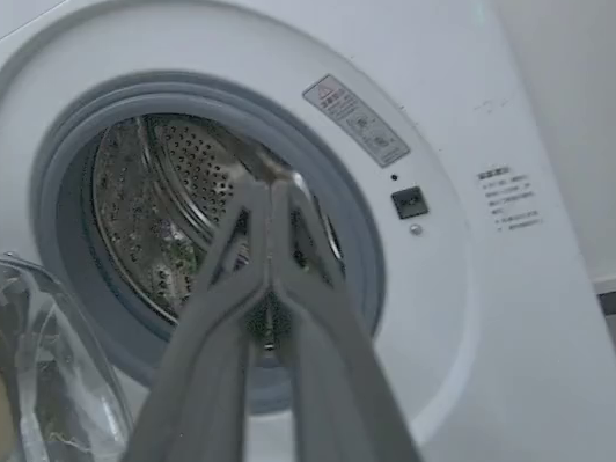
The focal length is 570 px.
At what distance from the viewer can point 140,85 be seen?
1.436ft

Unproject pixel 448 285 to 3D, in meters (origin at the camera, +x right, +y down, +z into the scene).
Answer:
(0.107, 0.040, 0.454)

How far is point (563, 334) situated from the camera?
42.7cm

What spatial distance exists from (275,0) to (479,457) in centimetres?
40.0

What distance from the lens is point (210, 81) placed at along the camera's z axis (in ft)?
1.387

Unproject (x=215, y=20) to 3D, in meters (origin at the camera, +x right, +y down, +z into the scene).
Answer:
(-0.066, -0.153, 0.396)

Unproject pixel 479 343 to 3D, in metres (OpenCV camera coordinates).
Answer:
(0.128, 0.083, 0.450)

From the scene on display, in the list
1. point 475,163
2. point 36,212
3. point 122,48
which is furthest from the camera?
point 36,212

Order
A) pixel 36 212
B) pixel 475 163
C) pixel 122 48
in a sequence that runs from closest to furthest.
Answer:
pixel 475 163 < pixel 122 48 < pixel 36 212

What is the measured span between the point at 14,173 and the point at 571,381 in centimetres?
50.5

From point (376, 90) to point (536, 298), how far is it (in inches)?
7.21

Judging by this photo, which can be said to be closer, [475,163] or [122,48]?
[475,163]

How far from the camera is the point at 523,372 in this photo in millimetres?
451

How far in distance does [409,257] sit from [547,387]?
13.8cm

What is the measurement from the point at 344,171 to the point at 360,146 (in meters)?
0.026

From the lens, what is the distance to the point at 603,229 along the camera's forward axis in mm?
897

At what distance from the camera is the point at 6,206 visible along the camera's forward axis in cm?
54.4

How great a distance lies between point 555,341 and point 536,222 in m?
0.096

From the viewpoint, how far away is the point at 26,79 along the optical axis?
0.469m

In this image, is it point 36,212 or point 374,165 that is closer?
point 374,165

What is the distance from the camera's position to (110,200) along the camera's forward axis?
588mm

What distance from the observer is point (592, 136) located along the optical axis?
83.5 centimetres
